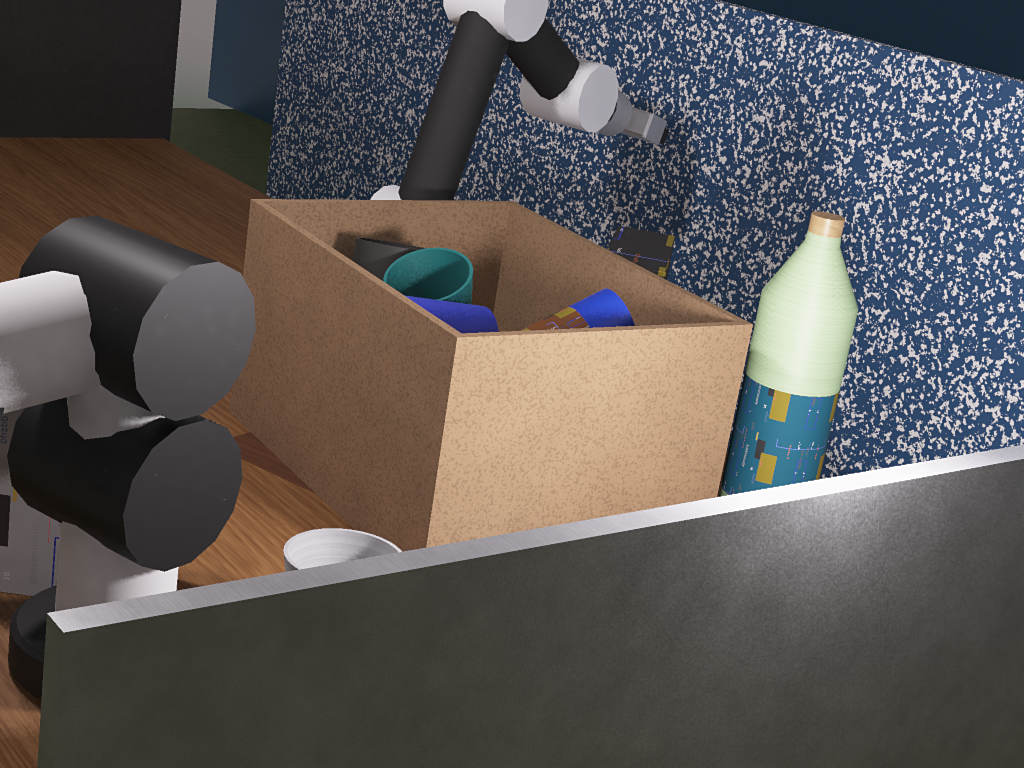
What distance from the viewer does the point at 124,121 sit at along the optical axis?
2722 millimetres

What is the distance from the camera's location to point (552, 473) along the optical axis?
4.487 feet

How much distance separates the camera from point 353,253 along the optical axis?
5.278 ft

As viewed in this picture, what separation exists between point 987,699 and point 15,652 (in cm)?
73.6

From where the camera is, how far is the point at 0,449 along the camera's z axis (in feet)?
3.92

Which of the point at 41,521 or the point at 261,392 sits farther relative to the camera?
the point at 261,392

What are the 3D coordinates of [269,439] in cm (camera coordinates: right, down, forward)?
(-23.2, 5.3, 157.0)

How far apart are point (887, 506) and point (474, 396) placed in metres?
0.34

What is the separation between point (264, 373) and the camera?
1.57 metres

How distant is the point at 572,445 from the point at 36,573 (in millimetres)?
439

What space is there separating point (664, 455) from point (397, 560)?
0.58m

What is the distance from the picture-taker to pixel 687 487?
145.8cm

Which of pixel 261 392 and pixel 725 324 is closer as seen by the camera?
pixel 725 324

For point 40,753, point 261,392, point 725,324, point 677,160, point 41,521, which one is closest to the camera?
point 40,753

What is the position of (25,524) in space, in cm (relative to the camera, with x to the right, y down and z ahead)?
(-36.0, 10.4, 121.4)

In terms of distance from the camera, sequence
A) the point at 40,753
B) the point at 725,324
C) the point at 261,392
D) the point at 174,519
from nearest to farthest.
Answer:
the point at 40,753, the point at 174,519, the point at 725,324, the point at 261,392

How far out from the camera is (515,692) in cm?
95.9

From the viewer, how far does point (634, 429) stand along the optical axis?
1.40 metres

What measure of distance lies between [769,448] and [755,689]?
0.42m

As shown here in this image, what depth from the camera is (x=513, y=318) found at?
1.73 metres

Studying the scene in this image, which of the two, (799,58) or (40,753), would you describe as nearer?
(40,753)

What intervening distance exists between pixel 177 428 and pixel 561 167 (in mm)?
1305

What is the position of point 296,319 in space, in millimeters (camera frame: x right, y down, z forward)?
(-198, -59, 1505)
